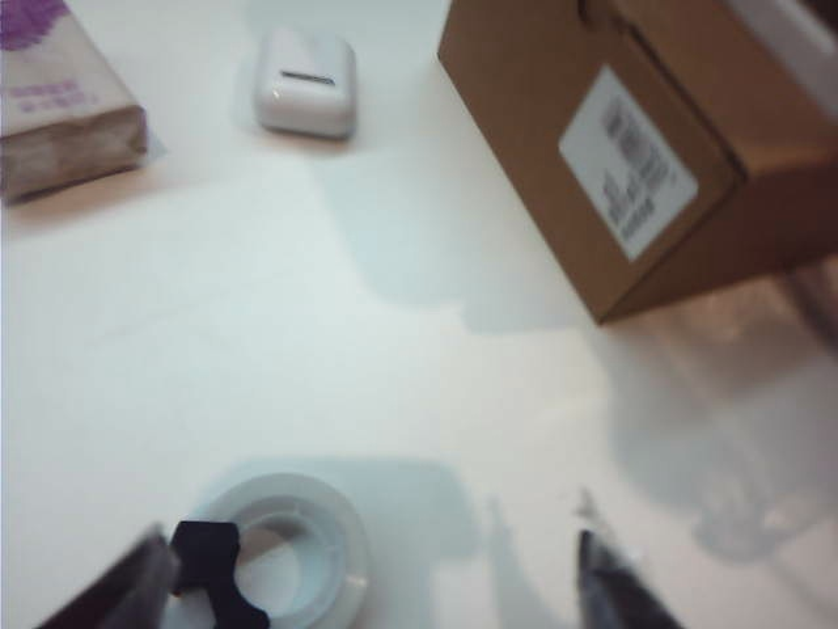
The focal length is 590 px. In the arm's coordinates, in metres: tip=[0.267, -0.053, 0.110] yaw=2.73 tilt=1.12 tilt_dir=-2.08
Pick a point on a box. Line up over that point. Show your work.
Box: pixel (668, 153)
Going straight down, the gripper lands at: (335, 625)
Error right in the picture: about 0.086 m
Error up in the picture: about 0.128 m
Picture right, in the arm's axes = (cos(yaw), sin(yaw)) = (cos(2.73), sin(2.73)) = (-0.916, 0.400)
Picture up, in the arm's axes = (-sin(yaw), cos(yaw)) = (-0.400, -0.916)
Move = error right * picture right + error up * picture up = 0.086 * (-0.916, 0.400) + 0.128 * (-0.400, -0.916) = (-0.130, -0.083) m
New position = tip + move = (0.267, -0.053) + (-0.130, -0.083) = (0.137, -0.136) m
Distance to move = sqrt((-0.130)^2 + (-0.083)^2) = 0.154 m
Lined up before the move (within 0.02 m)? 0.154 >= 0.02, so no
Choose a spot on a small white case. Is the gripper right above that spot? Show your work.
Small white case: pixel (304, 92)
Going straight down, the gripper lands at: (335, 625)
Error right in the picture: about -0.033 m
Error up in the picture: about 0.184 m
Picture right, in the arm's axes = (cos(yaw), sin(yaw)) = (cos(2.73), sin(2.73)) = (-0.916, 0.400)
Picture up, in the arm's axes = (-sin(yaw), cos(yaw)) = (-0.400, -0.916)
Move = error right * picture right + error up * picture up = -0.033 * (-0.916, 0.400) + 0.184 * (-0.400, -0.916) = (-0.043, -0.182) m
New position = tip + move = (0.267, -0.053) + (-0.043, -0.182) = (0.224, -0.235) m
Distance to move = sqrt((-0.043)^2 + (-0.182)^2) = 0.187 m
Lined up (within 0.02 m)? 0.187 >= 0.02, so no
